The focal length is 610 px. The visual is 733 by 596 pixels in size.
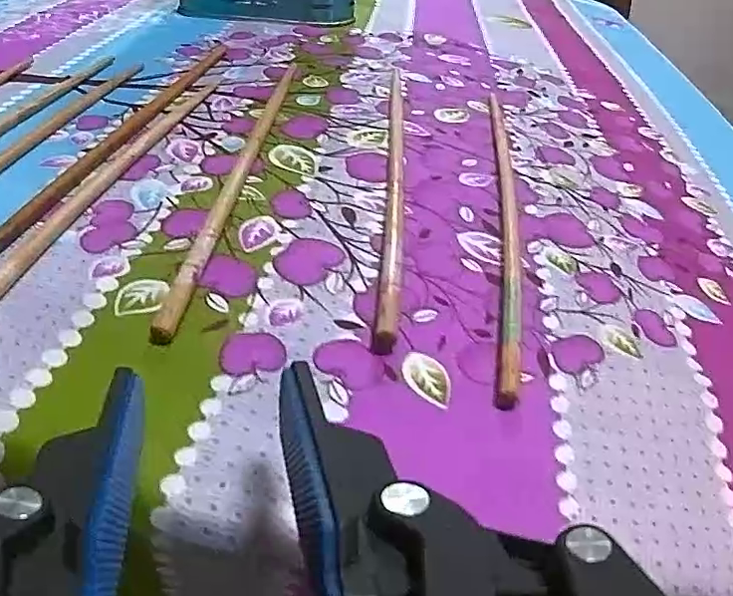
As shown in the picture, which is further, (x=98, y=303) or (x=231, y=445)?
(x=98, y=303)

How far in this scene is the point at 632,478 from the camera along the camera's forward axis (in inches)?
6.09

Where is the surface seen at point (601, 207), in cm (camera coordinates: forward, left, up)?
(26.8, -11.1, 3.8)

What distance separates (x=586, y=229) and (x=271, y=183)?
0.136 meters

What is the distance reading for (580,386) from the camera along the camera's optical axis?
18.0cm

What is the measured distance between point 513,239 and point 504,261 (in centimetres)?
1.3

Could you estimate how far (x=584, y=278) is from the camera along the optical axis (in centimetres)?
22.2

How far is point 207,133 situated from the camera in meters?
0.279

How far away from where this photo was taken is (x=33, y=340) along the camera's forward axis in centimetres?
16.3

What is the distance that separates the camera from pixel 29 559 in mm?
64

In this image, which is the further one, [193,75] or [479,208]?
[193,75]

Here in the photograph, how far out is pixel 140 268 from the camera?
0.641 feet

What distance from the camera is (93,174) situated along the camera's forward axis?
0.788ft

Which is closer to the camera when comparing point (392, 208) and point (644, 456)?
point (644, 456)

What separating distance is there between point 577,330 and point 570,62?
330mm

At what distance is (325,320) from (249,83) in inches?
7.97

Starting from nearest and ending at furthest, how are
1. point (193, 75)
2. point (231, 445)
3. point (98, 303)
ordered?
point (231, 445), point (98, 303), point (193, 75)

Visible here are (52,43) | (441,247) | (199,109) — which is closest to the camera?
(441,247)

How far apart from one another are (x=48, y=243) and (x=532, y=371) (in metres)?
0.170

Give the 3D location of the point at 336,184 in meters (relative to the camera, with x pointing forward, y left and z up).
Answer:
(0.253, 0.012, 0.047)

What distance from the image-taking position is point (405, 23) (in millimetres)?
469

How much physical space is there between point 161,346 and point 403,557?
11.7 centimetres

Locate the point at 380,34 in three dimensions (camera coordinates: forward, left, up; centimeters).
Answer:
(43.6, -1.8, 19.7)
